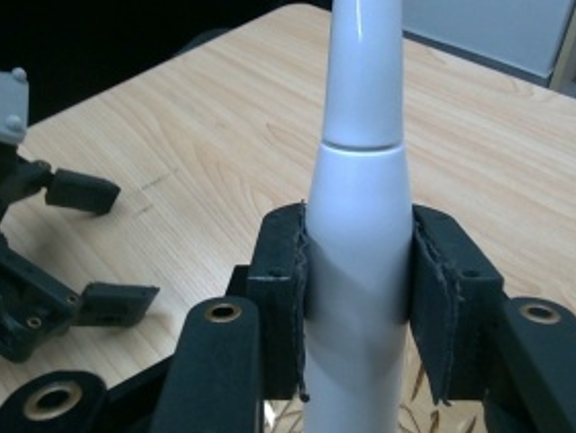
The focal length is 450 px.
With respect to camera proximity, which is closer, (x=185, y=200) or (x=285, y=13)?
(x=185, y=200)

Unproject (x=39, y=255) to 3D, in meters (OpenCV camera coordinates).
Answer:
(-0.156, 0.025, 0.289)

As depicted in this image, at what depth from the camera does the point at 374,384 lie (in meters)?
0.098

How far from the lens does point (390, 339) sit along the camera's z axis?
0.096 m

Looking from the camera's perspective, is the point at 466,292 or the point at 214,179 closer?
the point at 466,292

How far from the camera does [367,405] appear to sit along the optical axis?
0.101 metres

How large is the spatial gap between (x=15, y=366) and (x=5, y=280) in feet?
0.220

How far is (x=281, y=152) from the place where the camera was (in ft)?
1.083

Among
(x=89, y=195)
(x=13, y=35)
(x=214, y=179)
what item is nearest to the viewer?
(x=89, y=195)

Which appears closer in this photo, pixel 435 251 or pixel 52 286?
pixel 435 251

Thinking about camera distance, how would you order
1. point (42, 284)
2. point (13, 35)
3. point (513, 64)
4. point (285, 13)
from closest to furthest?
point (42, 284) → point (285, 13) → point (13, 35) → point (513, 64)

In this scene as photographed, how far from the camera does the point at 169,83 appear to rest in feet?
1.363

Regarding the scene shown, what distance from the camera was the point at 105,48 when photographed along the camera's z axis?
1.282 meters

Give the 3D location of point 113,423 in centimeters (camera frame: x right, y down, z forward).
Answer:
(-2.4, 2.9, 6.4)

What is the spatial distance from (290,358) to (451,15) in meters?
1.477

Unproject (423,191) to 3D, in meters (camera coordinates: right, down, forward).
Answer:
(0.089, -0.016, 0.287)

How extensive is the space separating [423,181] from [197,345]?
10.03 inches

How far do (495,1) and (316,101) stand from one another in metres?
1.117

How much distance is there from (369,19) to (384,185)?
0.031 m

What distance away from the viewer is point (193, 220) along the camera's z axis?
0.295 metres

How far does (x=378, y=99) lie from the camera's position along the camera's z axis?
82 millimetres

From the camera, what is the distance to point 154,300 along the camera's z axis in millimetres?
256

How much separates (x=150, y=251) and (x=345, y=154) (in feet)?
0.726
